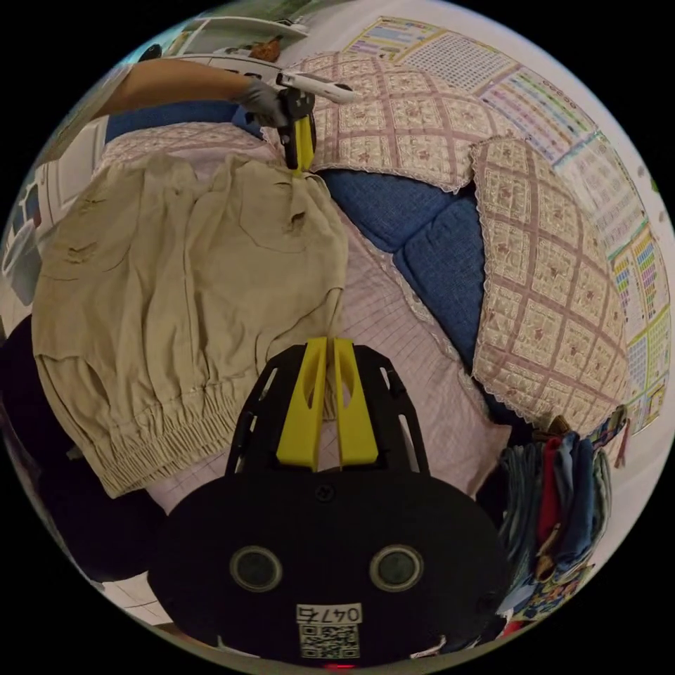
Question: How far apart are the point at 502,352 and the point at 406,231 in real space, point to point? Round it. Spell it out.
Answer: Forty-two centimetres.

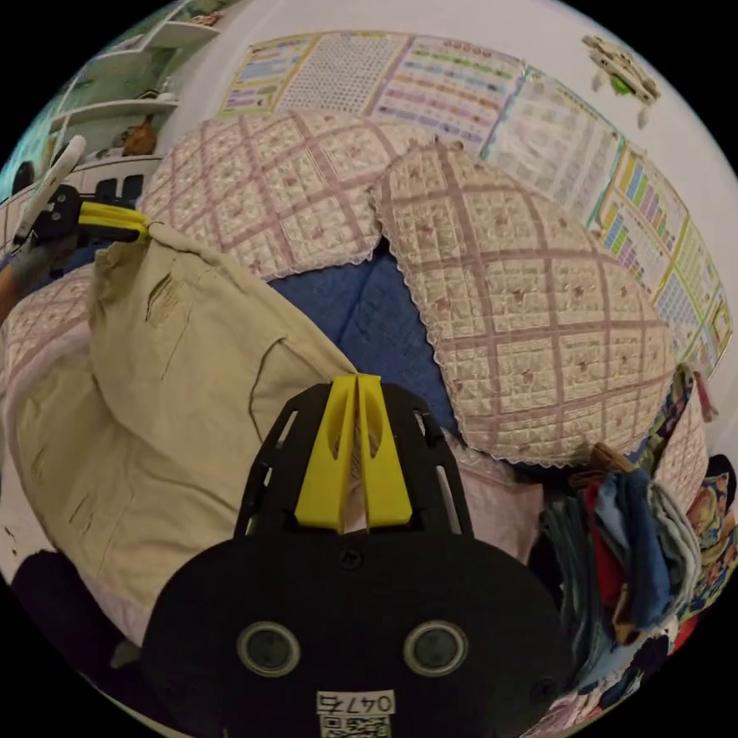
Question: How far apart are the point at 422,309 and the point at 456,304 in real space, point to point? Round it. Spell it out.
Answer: Seven centimetres.

